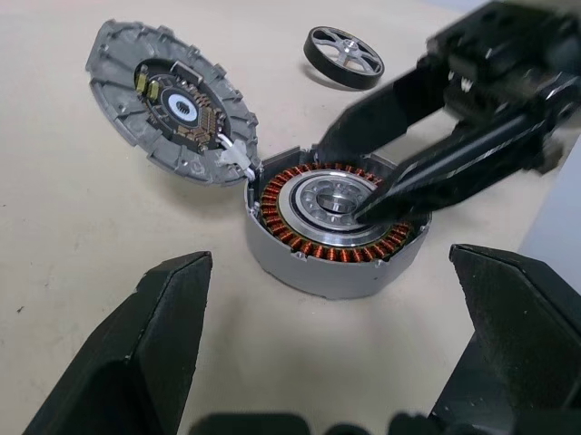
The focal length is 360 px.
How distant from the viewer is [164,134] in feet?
0.488

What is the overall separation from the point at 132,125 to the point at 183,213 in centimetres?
6.1

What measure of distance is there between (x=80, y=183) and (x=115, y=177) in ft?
0.058

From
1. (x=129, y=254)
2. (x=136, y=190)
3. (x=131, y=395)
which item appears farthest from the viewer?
(x=136, y=190)

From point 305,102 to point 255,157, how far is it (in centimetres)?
12.7

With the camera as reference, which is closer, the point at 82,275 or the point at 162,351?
the point at 162,351

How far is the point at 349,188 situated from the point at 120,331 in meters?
0.136

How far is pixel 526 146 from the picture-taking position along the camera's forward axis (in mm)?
124

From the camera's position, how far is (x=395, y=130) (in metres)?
0.190

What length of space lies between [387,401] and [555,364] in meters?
0.081

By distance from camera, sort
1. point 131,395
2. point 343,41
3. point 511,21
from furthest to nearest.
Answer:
point 343,41 → point 511,21 → point 131,395

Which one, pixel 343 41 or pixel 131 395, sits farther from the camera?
pixel 343 41

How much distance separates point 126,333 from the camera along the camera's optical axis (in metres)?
0.063

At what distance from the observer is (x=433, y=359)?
0.146m

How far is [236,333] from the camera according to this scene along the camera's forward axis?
0.468 feet

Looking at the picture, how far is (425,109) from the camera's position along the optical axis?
0.185 metres

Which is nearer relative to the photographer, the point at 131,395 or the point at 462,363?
the point at 131,395

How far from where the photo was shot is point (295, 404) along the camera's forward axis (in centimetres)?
12.7

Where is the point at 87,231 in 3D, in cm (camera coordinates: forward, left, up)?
(16.8, 9.7, -0.5)

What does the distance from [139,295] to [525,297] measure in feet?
0.259

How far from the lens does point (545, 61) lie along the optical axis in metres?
0.121

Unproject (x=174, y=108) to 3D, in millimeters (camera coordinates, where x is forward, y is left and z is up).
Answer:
(162, 53, 51)

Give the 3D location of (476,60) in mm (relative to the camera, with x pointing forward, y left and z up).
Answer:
(135, -70, 61)
